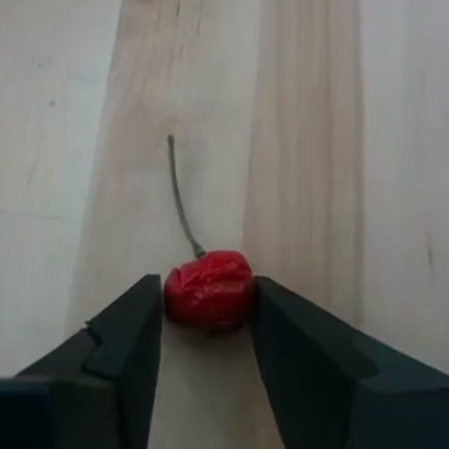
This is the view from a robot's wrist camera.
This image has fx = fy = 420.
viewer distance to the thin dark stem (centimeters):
11.7
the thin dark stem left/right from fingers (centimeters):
0.6 to the left
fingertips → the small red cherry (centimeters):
0.9
